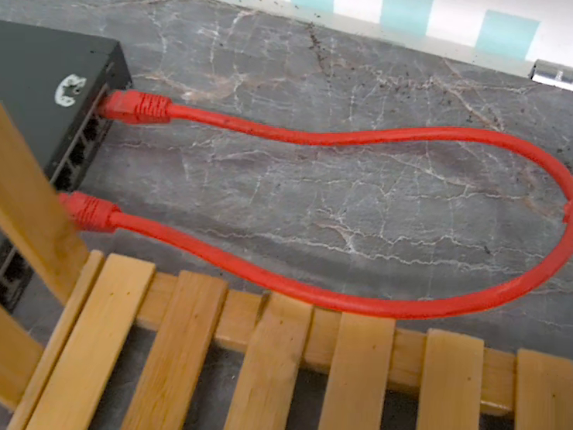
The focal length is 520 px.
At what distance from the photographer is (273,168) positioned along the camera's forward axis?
254 millimetres

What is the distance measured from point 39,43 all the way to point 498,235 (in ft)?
0.77

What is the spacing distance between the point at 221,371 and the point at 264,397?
0.03m

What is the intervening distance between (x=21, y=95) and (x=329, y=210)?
0.492 feet

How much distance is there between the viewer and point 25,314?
8.53 inches

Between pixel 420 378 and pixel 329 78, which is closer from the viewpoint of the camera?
pixel 420 378

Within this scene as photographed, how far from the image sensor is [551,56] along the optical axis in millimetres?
323

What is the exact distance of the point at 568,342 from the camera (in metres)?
0.20

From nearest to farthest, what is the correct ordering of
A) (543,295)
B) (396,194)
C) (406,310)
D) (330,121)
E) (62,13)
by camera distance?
(406,310)
(543,295)
(396,194)
(330,121)
(62,13)

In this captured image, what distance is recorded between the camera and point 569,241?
0.19 metres

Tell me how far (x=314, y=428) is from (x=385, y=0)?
9.99 inches

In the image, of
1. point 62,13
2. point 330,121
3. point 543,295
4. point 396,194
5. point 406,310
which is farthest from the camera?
point 62,13

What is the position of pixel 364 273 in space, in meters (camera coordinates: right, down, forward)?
(0.033, 0.024, 0.221)

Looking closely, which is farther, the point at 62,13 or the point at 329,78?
the point at 62,13

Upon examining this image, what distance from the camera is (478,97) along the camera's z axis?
27.8 cm

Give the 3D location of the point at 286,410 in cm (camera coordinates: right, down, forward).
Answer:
(0.0, 6.3, 17.2)

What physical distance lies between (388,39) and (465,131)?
9.0cm

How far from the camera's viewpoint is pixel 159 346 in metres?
0.19

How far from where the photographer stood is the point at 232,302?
0.654 ft

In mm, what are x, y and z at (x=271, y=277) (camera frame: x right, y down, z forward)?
(-5, 22, 189)

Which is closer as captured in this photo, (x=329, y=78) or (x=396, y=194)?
(x=396, y=194)

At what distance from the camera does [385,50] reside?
0.30 meters

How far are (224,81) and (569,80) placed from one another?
0.603ft
